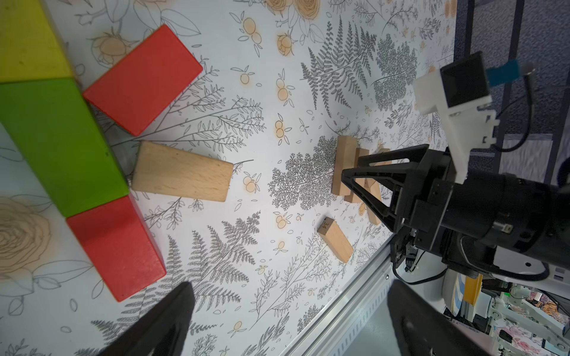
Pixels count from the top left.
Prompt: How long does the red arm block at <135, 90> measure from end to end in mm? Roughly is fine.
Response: ~57 mm

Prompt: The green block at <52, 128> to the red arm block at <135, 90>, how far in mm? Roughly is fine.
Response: ~40 mm

